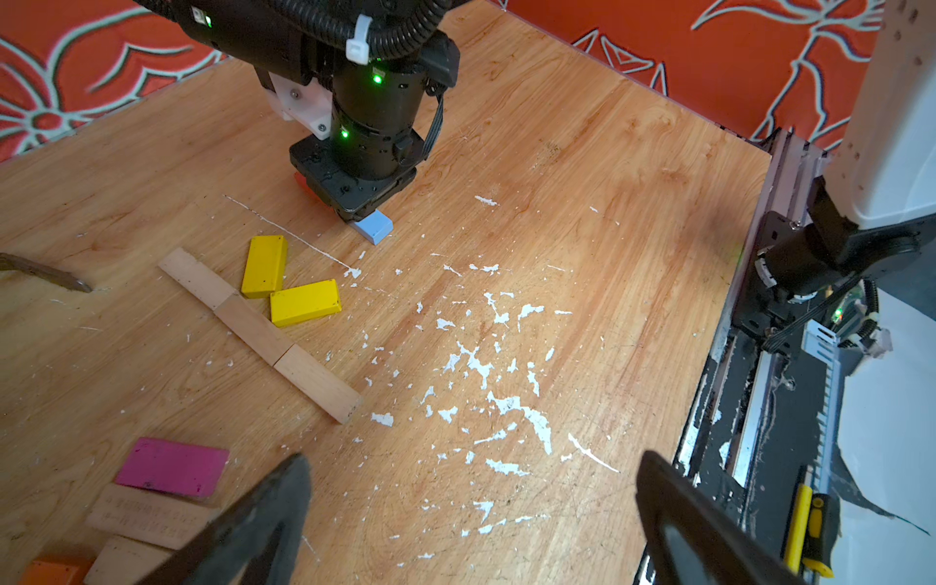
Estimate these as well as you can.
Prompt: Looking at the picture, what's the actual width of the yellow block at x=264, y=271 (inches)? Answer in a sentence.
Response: The yellow block at x=264, y=271 measures 1.4 in across.

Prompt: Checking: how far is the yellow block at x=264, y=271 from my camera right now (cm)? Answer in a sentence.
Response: Looking through the camera, the yellow block at x=264, y=271 is about 31.5 cm away.

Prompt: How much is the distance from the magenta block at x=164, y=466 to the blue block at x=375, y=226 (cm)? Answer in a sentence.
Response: The vector from the magenta block at x=164, y=466 to the blue block at x=375, y=226 has a length of 24.6 cm.

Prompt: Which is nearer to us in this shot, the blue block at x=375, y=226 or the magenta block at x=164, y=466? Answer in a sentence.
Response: Looking at the blue block at x=375, y=226 and the magenta block at x=164, y=466, what sits nearer the lens is the magenta block.

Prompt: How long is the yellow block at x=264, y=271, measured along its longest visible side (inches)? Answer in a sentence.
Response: Physically, the yellow block at x=264, y=271 is about 2.4 in in length.

